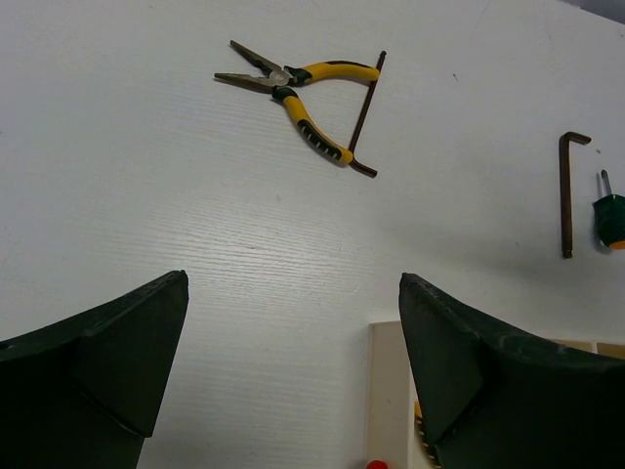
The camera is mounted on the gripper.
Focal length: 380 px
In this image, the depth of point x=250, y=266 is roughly 0.33 m.
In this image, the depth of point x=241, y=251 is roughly 0.33 m.
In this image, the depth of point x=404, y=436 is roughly 0.26 m.
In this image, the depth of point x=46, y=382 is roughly 0.07 m.
